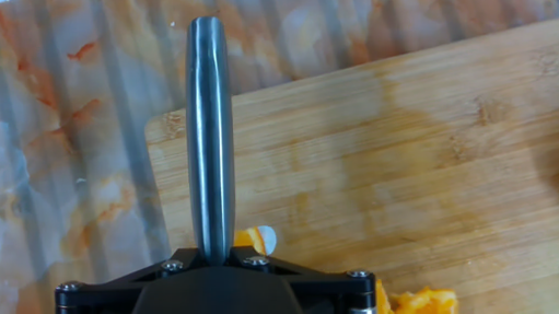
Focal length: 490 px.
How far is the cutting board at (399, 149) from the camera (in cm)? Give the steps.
Real size ≈ 15.3 cm
Opposite edges: (399, 57), (399, 292)
Size in pixels = 292 - 57 = 235 px
Distance = focal length · real size / size in pixels = 490 · 15.3 / 235 = 31.9 cm
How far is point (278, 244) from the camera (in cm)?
32.2
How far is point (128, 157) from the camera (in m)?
0.350
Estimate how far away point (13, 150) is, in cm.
35.4
